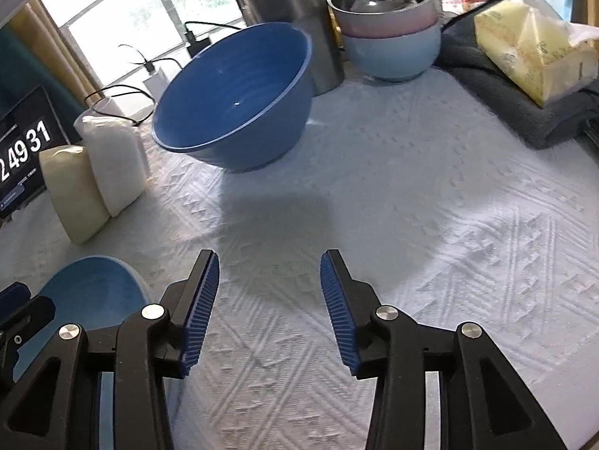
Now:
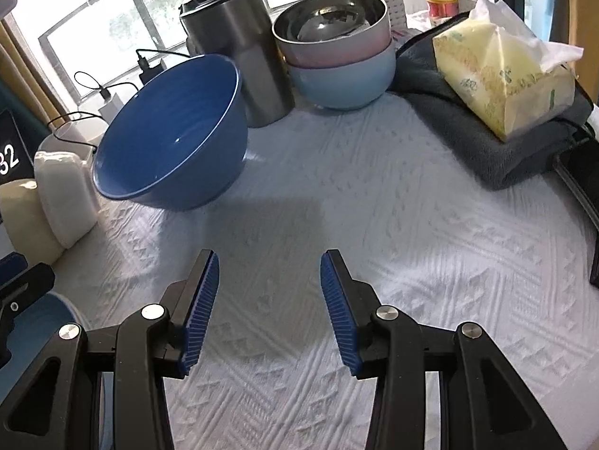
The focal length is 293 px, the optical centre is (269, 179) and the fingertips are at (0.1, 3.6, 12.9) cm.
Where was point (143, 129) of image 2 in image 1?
[202, 92]
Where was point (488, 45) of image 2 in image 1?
[523, 23]
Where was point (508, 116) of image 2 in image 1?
[545, 83]
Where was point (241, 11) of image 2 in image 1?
out of view
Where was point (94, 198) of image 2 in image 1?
[146, 164]
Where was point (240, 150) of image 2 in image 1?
[309, 110]
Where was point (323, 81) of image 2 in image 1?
[377, 52]
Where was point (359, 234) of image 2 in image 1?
[427, 184]
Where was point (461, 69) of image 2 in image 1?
[500, 45]
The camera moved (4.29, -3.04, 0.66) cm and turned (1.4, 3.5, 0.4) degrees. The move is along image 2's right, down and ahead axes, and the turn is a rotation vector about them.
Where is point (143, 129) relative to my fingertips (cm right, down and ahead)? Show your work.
Same point in image 1: (202, 92)
Lens distortion: too large to triangulate
Depth by eye: about 29.7 cm
Right of the camera: about -13.8 cm
Down from the camera: about -5.4 cm
Offset = (right, down, depth) - fingertips = (-13.8, -5.4, 29.7) - (0.1, 3.6, 12.9) = (-13.9, -9.0, 16.8) cm
Between the fingers? no
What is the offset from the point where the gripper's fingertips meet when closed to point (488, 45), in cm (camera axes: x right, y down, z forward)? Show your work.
Same point in image 1: (523, 23)
Lens distortion: too large to triangulate
Depth by eye: about 17.5 cm
Right of the camera: about 18.4 cm
Down from the camera: about -11.2 cm
Offset = (right, down, depth) - fingertips = (18.4, -11.2, 17.5) - (0.1, 3.6, 12.9) = (18.3, -14.8, 4.6) cm
Between the fingers? no
